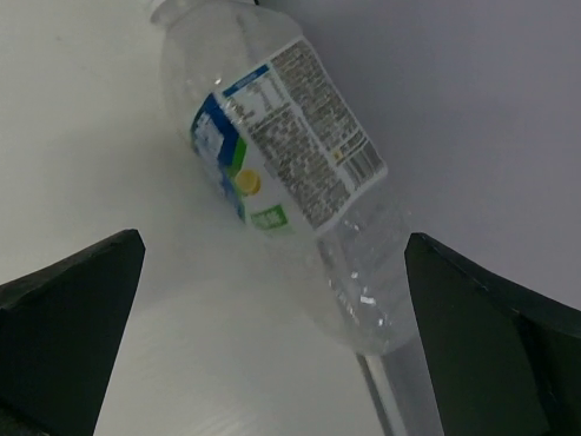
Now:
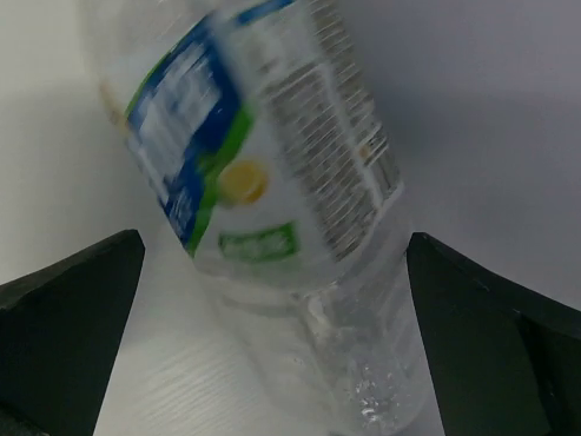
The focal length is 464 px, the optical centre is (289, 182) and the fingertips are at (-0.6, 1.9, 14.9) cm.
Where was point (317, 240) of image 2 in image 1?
[299, 214]
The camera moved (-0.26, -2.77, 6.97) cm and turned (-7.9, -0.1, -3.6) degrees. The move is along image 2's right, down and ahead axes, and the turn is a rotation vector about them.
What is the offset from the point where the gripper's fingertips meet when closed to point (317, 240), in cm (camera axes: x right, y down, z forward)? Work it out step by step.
Match in image 1: (299, 214)
Lens distortion: small
Corrected for the turn = (299, 214) rotated by (7.9, 0.1, 3.6) degrees = (300, 151)
Shift in y = 151 - 240 = -89 px
Pixels from centre = 151 - 182 = -31 px
Depth = (focal length · move down - pixels from centre · move ahead) / shift = (464 · (-2.77) - (-31) · 6.97) / (-89) = (-1285.28 - (-216.07)) / (-89) = -1069.21 / (-89) = 12.0 cm
Right of the camera = (x - centre x) · depth / focal length = (317 - 289) · 12.0 / 464 = 0.7 cm
Down from the camera = (y - centre y) · depth / focal length = (240 - 182) · 12.0 / 464 = 1.5 cm
Offset = (right, down, depth) - fingertips = (0.7, 1.5, 12.0) - (-0.6, 1.9, 14.9) = (1.3, -0.4, -2.9) cm
Between the fingers? no
